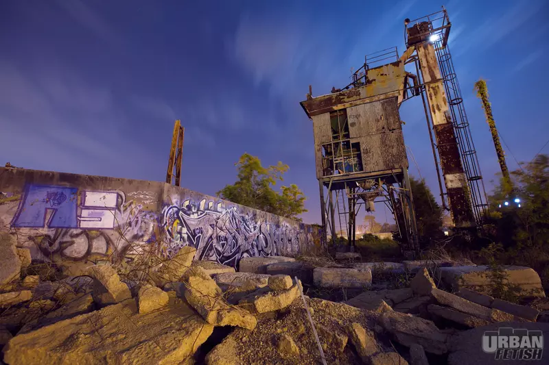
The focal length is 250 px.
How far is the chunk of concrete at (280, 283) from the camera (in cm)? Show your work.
Opposite edges: (267, 283), (293, 281)
Physical size ≈ 29.0 cm
Apparent size = √((293 - 267)² + (283 - 281)²) = 26 px
Depth = focal length × physical size / apparent size = 250 × 29.0 / 26 = 278.8 cm
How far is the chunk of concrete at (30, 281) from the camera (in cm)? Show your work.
Opposite edges: (21, 281), (39, 281)
Physical size ≈ 27.2 cm
Apparent size = 39 - 21 = 18 px
Depth = focal length × physical size / apparent size = 250 × 27.2 / 18 = 377.8 cm
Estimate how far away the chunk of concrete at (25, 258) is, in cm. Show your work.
Opposite edges: (22, 247), (26, 267)
Physical size ≈ 35.0 cm
Apparent size = √((26 - 22)² + (267 - 247)²) = 20 px
Depth = focal length × physical size / apparent size = 250 × 35.0 / 20 = 437.5 cm
